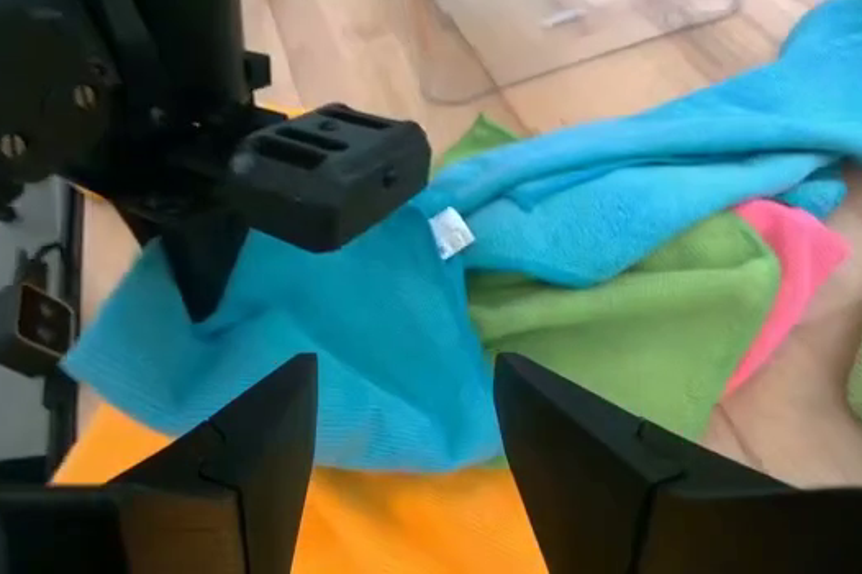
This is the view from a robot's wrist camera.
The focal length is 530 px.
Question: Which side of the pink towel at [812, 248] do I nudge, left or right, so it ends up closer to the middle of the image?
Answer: right

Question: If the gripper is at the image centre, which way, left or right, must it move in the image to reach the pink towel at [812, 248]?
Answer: right

